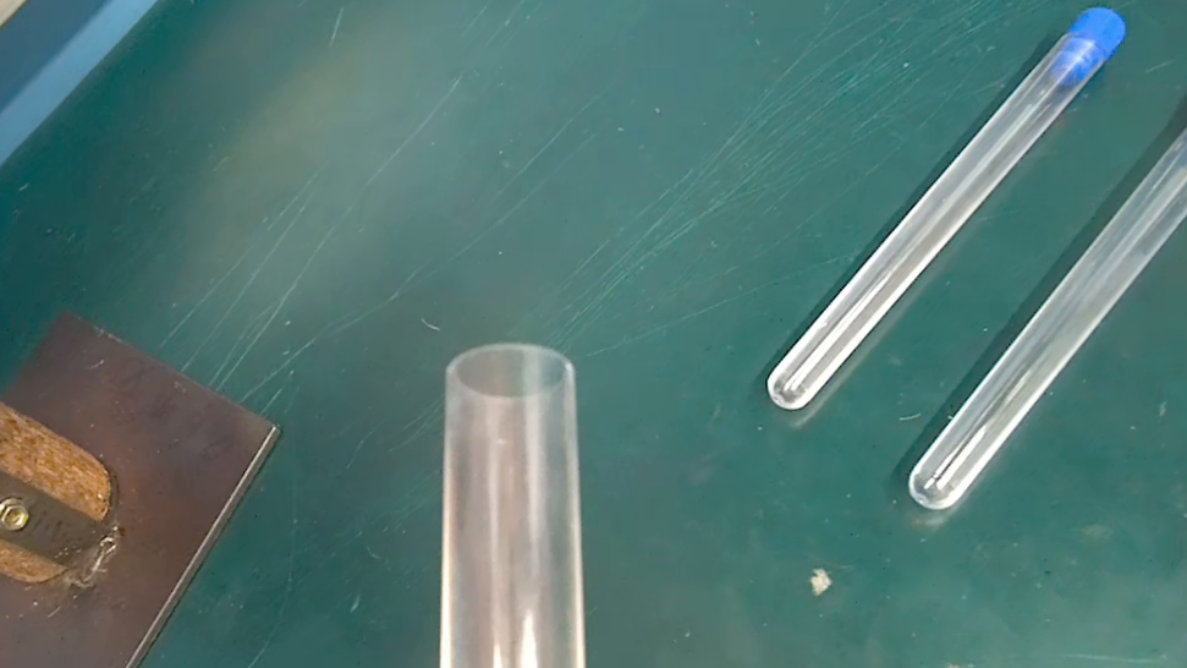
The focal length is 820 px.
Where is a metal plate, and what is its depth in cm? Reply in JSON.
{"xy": [34, 650], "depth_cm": 30.0}
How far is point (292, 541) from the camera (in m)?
0.288
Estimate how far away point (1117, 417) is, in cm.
22.6
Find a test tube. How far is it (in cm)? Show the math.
Position in the image: (1077, 53)
Endpoints: (775, 403), (1114, 12)
Size in pixels = sqrt((1114 - 775)^2 + (403 - 12)^2) = 517 px
Actual size ≈ 16.1 cm
Distance = focal length * actual size / size in pixels = 820 * 16.1 / 517 = 25.5 cm
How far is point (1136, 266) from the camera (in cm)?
23.9
